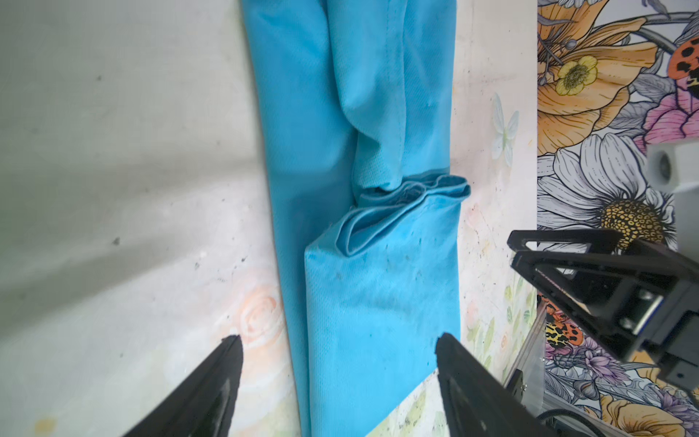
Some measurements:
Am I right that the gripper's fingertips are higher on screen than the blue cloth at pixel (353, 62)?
No.
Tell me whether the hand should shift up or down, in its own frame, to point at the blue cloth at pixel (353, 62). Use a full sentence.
In the tool frame, the vertical direction toward the blue cloth at pixel (353, 62) is up.
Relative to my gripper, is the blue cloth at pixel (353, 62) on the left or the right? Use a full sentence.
Relative to my fingers, the blue cloth at pixel (353, 62) is on my right.
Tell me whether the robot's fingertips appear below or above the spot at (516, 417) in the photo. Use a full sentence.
In the photo, the robot's fingertips are above the spot at (516, 417).
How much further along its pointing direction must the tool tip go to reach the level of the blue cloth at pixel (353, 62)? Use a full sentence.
In the gripper's forward direction, the gap from the tips to the blue cloth at pixel (353, 62) measures 115 millimeters.
